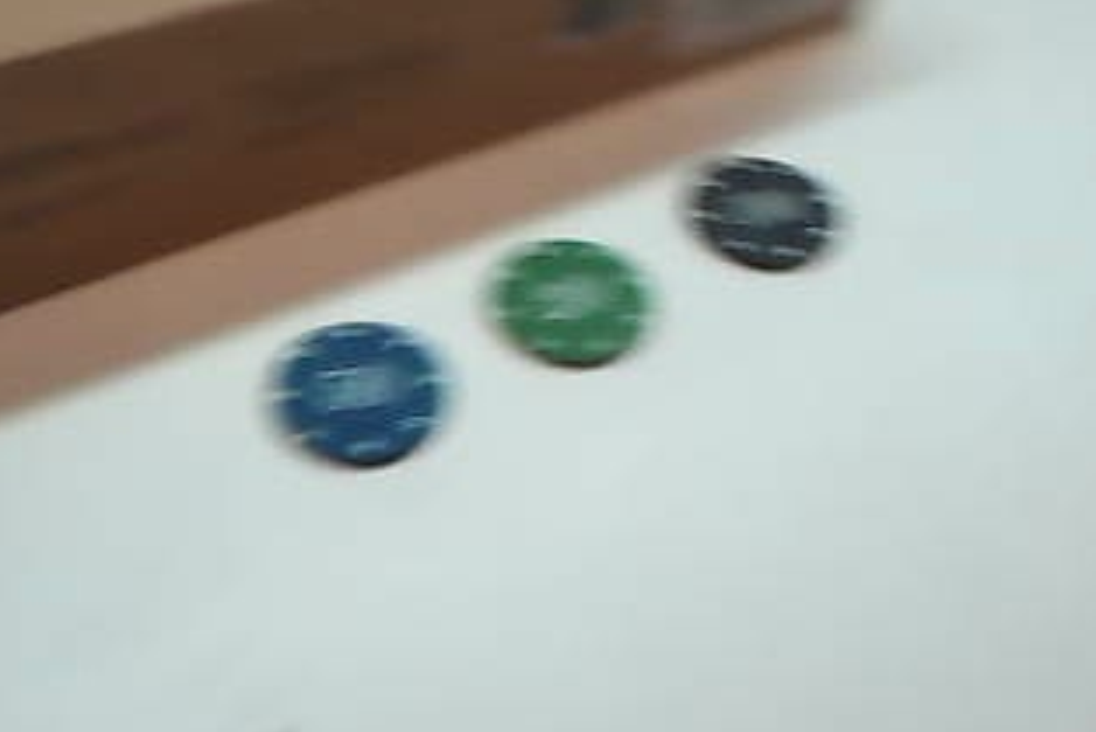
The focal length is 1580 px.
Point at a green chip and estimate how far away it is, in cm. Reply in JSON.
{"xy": [572, 295], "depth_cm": 36.8}
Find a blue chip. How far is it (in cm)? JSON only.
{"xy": [362, 387], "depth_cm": 34.2}
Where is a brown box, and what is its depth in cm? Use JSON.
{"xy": [313, 15], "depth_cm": 34.5}
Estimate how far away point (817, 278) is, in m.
0.38
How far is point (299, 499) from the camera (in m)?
0.32
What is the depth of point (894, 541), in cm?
32.6
